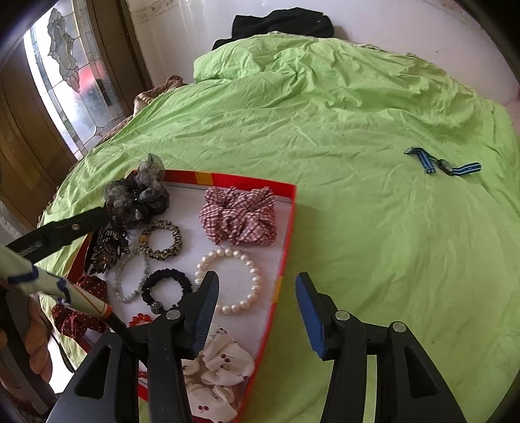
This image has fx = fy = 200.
Please work out how wide the checked scrunchie at pixel (240,221) is.
Approximately 8.1 centimeters

Which of the checked scrunchie at pixel (240,221) or the white printed scrunchie at pixel (221,367) is the shorter distance from the camera?
The white printed scrunchie

